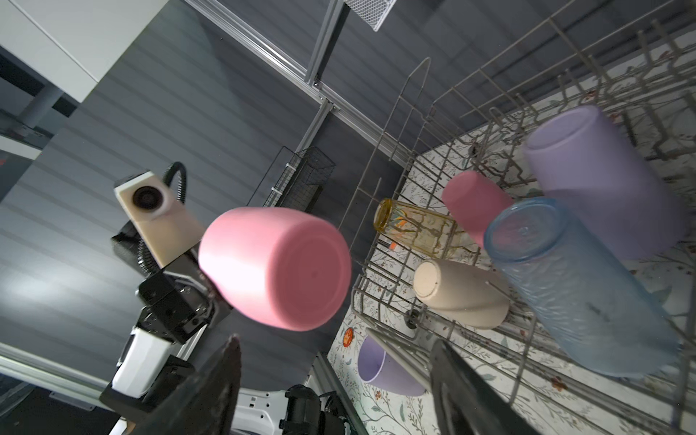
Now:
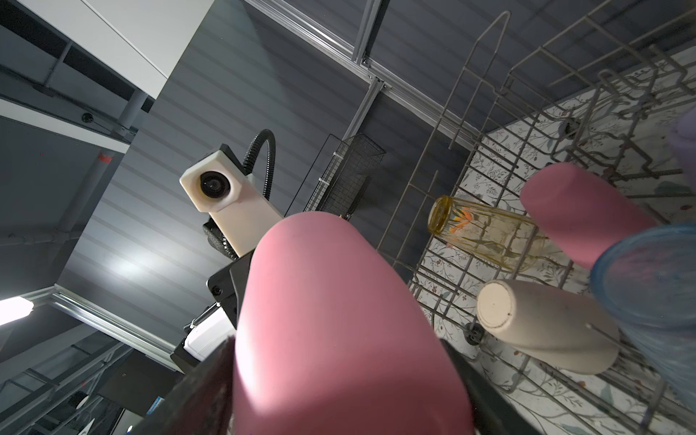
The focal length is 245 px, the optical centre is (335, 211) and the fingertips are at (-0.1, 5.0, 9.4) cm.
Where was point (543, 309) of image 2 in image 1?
[459, 277]
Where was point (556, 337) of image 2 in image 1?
[468, 298]
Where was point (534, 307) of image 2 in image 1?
[453, 276]
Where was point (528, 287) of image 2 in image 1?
[449, 262]
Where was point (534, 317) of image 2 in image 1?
[453, 284]
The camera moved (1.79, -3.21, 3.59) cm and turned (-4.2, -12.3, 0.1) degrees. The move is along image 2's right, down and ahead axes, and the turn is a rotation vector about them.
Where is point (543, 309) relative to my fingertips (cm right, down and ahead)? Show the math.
Same point in image 1: (459, 277)
Lens distortion: small
Without the rotation = (459, 277) rotated by (4.2, 12.3, -0.1) degrees = (531, 266)
Disparity in y = 266 − 309 = -43 px
Pixels from centre = 266 − 211 = 55 px
Depth = (focal length × move down − pixels from centre × move ahead) / disparity = (245 × (-3.21) − 55 × 3.59) / (-43) = (-786.45 − 197.45) / (-43) = -983.9 / (-43) = 22.9 cm
Right of the camera ≈ 19.7 cm
Down from the camera ≈ 8.6 cm
From the fingertips = (right, down, depth) − fingertips = (19.7, 8.6, 22.9) − (-0.1, 5.0, 9.4) = (19.8, 3.6, 13.5) cm
Would closing now pinch that exact spot? no
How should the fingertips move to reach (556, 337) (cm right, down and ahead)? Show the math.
Same point in image 1: (468, 298)
Lens distortion: small
Without the rotation = (468, 298) rotated by (4.2, 12.3, -0.1) degrees = (542, 290)
Disparity in y = 290 − 337 = -47 px
Pixels from centre = 290 − 211 = 79 px
Depth = (focal length × move down − pixels from centre × move ahead) / disparity = (245 × (-3.21) − 79 × 3.59) / (-47) = (-786.45 − 283.61) / (-47) = -1070.06 / (-47) = 22.8 cm
Right of the camera ≈ 20.8 cm
Down from the camera ≈ 11.0 cm
From the fingertips = (right, down, depth) − fingertips = (20.8, 11.0, 22.8) − (-0.1, 5.0, 9.4) = (20.9, 6.0, 13.4) cm
Would closing now pinch that exact spot? no
